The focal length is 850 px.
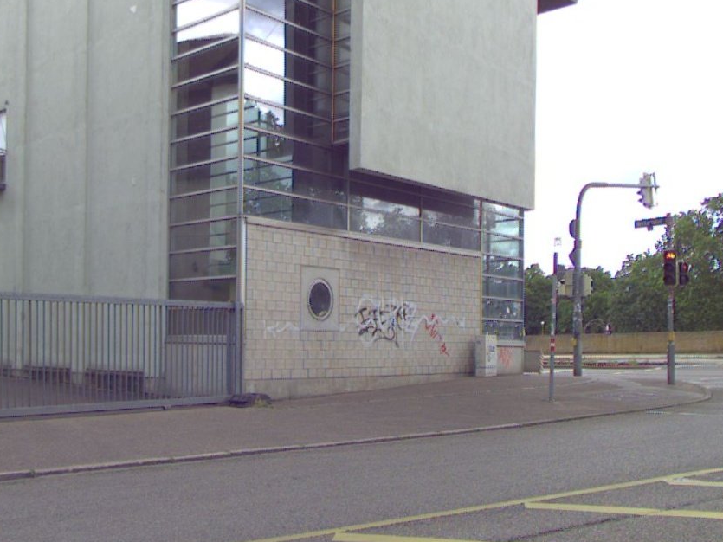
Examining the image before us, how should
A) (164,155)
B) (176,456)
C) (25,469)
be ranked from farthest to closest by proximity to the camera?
(164,155), (176,456), (25,469)

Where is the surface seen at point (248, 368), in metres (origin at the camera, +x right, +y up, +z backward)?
(-2.37, -1.96, -17.60)

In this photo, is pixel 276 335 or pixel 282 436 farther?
pixel 276 335

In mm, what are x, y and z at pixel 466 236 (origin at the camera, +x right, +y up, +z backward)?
(2880, 893, -24864)

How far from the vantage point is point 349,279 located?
66.8 ft

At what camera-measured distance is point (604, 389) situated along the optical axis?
19110 mm

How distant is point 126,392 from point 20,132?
30.3 feet

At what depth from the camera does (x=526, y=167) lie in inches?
989

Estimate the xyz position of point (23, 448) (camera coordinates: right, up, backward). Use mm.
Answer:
(-4069, -2061, -9755)

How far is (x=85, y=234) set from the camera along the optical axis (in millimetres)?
20609

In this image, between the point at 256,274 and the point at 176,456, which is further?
the point at 256,274

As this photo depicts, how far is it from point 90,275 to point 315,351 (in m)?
5.91

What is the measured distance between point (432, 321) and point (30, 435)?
13710mm

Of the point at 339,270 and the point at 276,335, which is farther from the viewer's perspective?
the point at 339,270

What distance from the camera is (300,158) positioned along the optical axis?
807 inches

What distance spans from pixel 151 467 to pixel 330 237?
11291mm

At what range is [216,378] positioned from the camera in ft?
57.0

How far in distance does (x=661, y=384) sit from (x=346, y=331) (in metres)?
7.11

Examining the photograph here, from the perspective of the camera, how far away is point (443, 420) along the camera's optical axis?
13.9m

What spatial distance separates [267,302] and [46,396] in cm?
494

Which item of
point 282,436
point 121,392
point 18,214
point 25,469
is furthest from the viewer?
point 18,214

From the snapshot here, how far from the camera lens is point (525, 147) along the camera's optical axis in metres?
25.1

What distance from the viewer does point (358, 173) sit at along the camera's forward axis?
68.1ft
